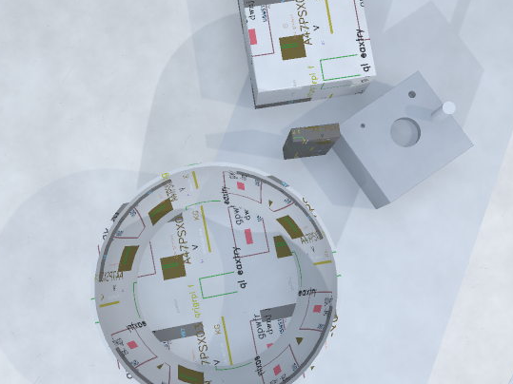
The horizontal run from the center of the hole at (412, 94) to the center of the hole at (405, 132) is 4.5 centimetres.
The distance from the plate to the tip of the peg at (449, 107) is 3.5 centimetres.
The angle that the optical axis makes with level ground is 81°.
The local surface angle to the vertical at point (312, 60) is 90°.
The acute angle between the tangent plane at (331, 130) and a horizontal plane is 0°.
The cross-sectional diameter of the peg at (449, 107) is 1.4 centimetres.
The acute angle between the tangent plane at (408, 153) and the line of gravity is 90°.
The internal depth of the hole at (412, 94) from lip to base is 1.0 centimetres.
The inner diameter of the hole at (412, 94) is 0.9 centimetres.
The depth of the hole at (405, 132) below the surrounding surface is 0.9 centimetres.
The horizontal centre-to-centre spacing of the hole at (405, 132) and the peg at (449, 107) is 4.1 centimetres.
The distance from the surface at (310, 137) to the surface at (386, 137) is 9.7 centimetres.
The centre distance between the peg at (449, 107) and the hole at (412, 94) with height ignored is 3.8 centimetres.
